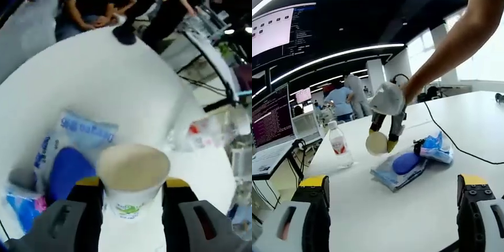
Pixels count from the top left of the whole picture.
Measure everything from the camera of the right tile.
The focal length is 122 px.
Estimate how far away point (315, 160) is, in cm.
51.0
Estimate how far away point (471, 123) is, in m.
0.547
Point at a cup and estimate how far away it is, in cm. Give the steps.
Pixel: (377, 143)
Edge pixels: (376, 131), (376, 155)
Size in the image = 155 − 131 = 24 px
Physical size ≈ 6.9 cm
Depth = focal length × physical size / size in the image = 122 × 6.9 / 24 = 35.1 cm
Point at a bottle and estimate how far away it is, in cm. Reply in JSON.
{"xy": [339, 145], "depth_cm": 39.0}
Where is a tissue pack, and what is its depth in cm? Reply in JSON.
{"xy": [435, 148], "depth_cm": 33.1}
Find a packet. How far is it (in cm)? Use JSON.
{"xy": [392, 173], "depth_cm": 33.6}
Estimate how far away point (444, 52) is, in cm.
23.4
